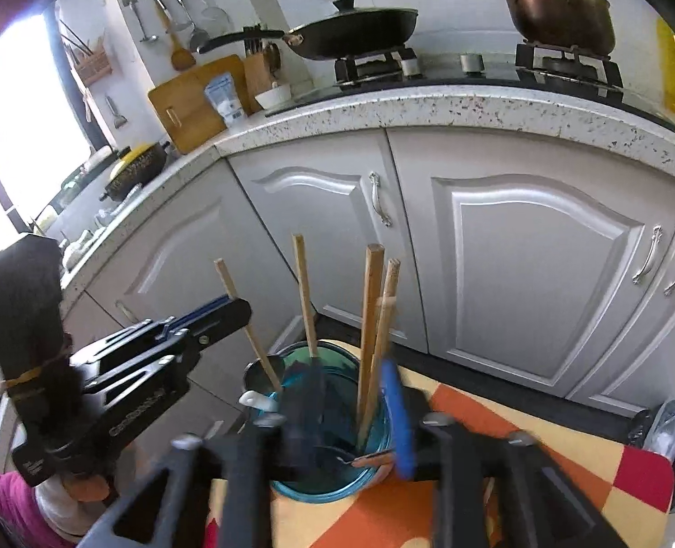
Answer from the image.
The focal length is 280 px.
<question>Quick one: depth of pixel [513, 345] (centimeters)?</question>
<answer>51.3 centimeters.</answer>
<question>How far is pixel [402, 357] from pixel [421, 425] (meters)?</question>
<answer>0.790 meters.</answer>
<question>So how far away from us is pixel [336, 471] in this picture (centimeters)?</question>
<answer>18.0 centimeters.</answer>
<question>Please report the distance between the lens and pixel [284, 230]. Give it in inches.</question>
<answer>28.6 inches.</answer>
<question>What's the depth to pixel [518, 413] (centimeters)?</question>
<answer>22.5 centimeters.</answer>
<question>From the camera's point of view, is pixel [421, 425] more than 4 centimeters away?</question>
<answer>Yes.</answer>
